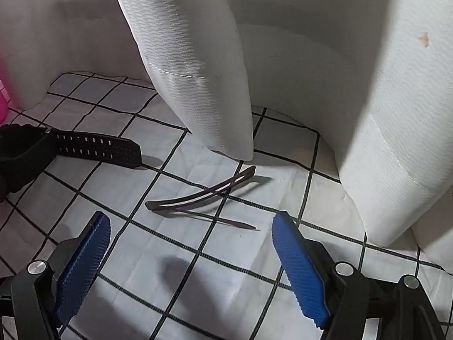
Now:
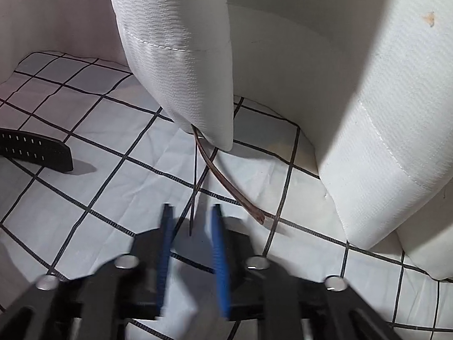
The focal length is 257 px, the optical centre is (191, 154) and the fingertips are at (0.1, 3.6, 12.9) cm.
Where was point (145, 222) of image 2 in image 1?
[182, 229]
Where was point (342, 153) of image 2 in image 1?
[357, 160]
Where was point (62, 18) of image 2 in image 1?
[88, 41]
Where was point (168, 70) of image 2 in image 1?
[191, 94]
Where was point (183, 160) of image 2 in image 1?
[213, 171]
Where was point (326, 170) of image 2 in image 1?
[344, 174]
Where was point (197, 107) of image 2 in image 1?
[219, 125]
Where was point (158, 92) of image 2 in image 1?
[182, 115]
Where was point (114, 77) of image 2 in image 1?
[145, 95]
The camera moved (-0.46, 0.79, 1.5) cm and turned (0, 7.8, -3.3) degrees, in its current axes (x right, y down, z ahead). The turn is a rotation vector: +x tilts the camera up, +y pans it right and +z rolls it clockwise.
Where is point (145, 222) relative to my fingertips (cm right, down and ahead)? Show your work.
In image 1: (182, 229)
Lens distortion: small
Without the rotation = (182, 229) rotated by (0, -7.8, 3.3) degrees = (142, 228)
Parallax in y = 228 - 222 = 6 px, too small to triangulate
Depth by eye ≈ 12.6 cm
Right of the camera ≈ -2.3 cm
Down from the camera ≈ 3.5 cm
From the fingertips = (right, down, depth) - fingertips = (-2.3, 3.5, 12.6) - (0.1, 3.6, 12.9) = (-2.4, -0.1, -0.3) cm
Would the fingertips close on that exact spot? maybe
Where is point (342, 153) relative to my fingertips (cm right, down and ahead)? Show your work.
In image 1: (357, 160)
Lens distortion: too large to triangulate
Depth by eye ≈ 11.6 cm
Right of the camera ≈ 7.8 cm
Down from the camera ≈ 0.0 cm
From the fingertips = (right, down, depth) - fingertips = (7.8, 0.0, 11.6) - (0.1, 3.6, 12.9) = (7.7, -3.6, -1.3) cm
Would the fingertips close on that exact spot? no
